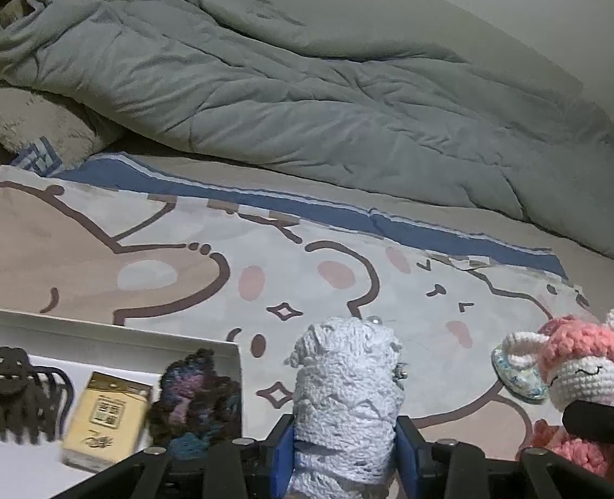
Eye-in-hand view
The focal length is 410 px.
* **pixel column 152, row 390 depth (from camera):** 291 mm
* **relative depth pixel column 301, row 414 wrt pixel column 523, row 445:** -215 mm
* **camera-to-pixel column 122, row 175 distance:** 502 mm
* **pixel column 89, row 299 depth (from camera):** 368 mm
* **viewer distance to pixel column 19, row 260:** 369 mm
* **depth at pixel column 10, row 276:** 351 mm
